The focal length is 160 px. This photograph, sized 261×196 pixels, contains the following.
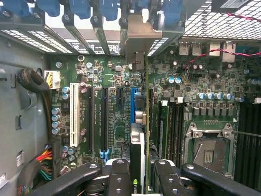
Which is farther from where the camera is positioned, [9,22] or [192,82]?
[192,82]

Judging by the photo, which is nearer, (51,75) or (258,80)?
(51,75)

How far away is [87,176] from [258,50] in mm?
259

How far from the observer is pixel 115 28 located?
0.122 m

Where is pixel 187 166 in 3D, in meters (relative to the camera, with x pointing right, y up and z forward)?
(0.038, -0.043, 0.104)

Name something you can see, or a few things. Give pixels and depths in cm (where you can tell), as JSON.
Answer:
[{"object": "graphics card", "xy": [138, 151]}, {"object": "motherboard", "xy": [110, 119], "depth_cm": 22.9}, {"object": "blue latches", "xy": [79, 8], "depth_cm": 10.3}]

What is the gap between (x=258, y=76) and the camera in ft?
0.778

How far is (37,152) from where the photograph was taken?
202 millimetres

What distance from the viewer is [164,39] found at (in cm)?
13.6

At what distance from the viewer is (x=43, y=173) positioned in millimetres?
192

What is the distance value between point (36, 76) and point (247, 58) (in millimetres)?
284

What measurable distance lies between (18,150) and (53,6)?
0.146 meters

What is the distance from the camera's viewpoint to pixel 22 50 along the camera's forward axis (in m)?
0.166

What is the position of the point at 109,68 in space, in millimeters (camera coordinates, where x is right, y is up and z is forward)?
(-29, 44, 224)

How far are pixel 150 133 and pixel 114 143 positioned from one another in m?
0.054

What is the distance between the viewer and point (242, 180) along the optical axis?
24.5cm

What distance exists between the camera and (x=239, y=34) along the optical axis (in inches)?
7.05

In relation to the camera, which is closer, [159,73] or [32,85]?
[32,85]
